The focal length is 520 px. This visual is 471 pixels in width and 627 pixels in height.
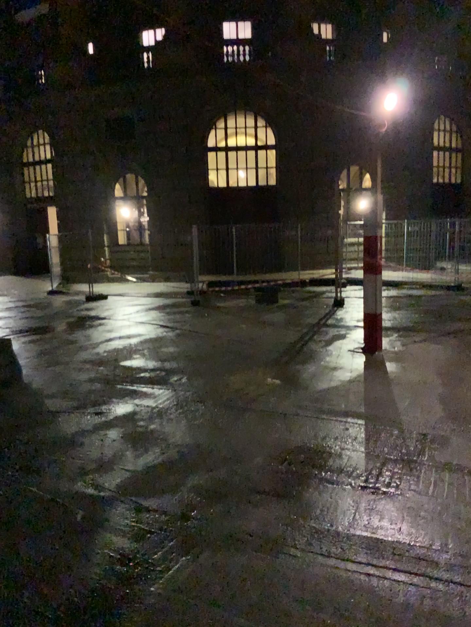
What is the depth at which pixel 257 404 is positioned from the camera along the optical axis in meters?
4.66

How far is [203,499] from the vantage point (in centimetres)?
296

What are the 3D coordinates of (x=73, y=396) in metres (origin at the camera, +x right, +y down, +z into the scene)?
(-1.52, 0.85, 4.94)

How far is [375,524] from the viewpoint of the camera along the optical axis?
105 inches

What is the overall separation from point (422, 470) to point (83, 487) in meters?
2.08

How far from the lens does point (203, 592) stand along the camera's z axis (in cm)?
215

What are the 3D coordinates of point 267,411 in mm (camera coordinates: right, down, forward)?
(281, 897, 4469)

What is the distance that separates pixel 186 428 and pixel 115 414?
0.73 meters

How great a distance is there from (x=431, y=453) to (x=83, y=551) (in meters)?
2.31

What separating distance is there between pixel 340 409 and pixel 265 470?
136cm

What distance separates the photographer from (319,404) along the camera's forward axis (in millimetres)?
4613

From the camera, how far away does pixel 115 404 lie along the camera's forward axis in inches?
185

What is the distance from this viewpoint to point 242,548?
2.48 metres

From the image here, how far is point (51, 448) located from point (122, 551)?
4.98 ft

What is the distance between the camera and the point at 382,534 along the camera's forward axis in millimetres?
2566

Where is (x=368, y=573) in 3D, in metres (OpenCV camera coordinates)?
(0.58, 1.16, 2.27)

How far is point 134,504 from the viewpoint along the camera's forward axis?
2898 mm
